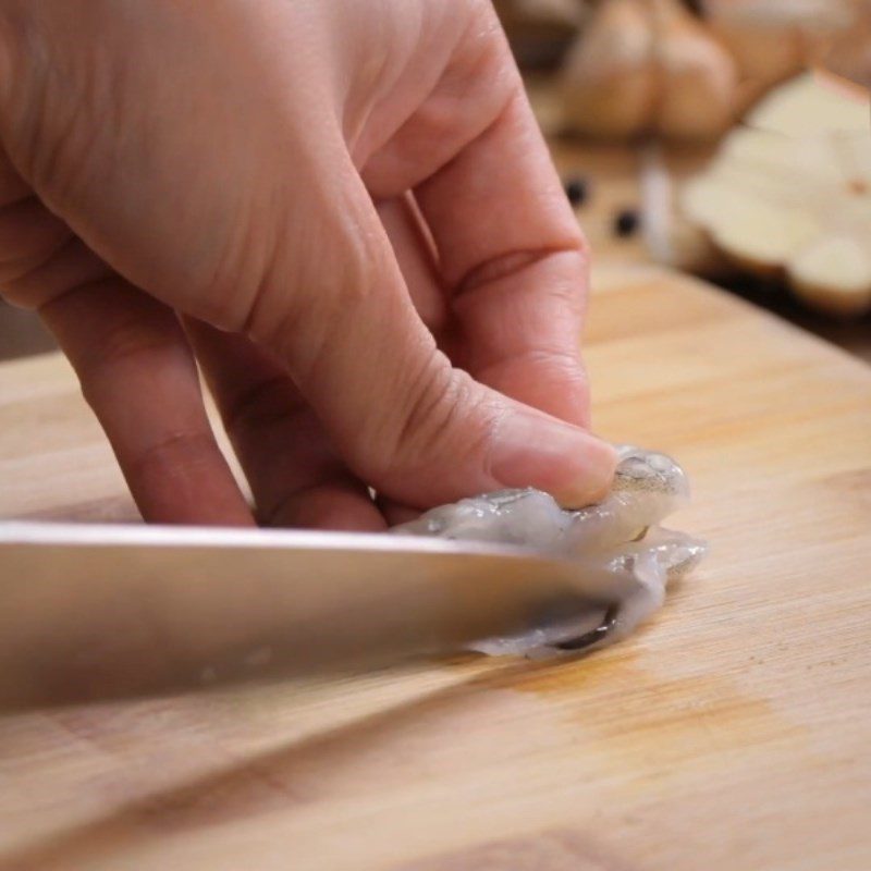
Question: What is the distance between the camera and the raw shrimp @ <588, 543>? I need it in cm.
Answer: approx. 31.6 cm

